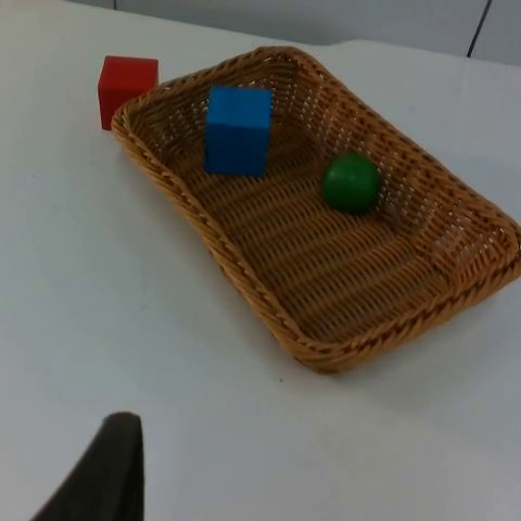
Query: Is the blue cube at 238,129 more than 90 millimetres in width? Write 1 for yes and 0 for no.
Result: 0
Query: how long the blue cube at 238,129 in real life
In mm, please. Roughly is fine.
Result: 70 millimetres
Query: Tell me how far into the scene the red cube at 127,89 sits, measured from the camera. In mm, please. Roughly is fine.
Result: 577 millimetres
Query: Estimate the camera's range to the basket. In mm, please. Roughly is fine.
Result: 454 millimetres
